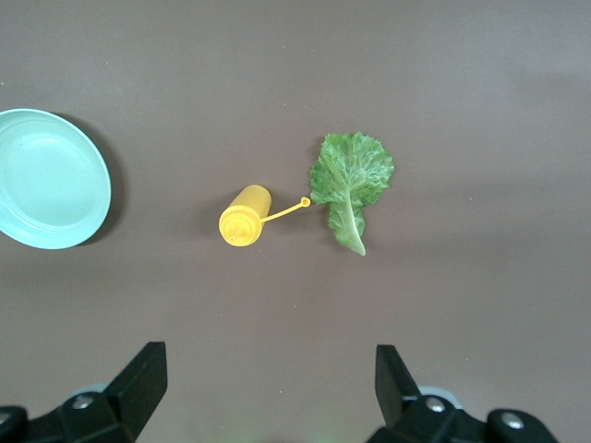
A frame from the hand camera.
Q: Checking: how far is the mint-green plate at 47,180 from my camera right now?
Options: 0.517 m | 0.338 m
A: 0.517 m
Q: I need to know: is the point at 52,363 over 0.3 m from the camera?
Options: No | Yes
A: Yes
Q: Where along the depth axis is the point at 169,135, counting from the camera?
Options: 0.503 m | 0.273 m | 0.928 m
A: 0.503 m
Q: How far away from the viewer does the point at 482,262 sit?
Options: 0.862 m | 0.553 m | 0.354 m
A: 0.553 m
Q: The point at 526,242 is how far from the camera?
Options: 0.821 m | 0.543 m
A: 0.543 m
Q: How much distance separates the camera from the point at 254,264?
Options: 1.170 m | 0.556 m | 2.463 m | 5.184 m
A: 0.556 m
